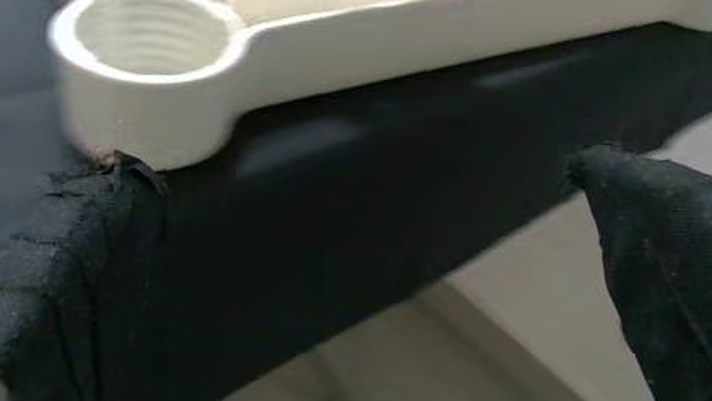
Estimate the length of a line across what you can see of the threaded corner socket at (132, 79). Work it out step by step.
Real size ≈ 5.3 cm
Edges: (57, 79), (230, 79)
Apparent size = 230 − 57 = 173 px
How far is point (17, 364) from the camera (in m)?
0.062
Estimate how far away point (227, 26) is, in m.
0.217
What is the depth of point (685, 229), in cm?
7.8
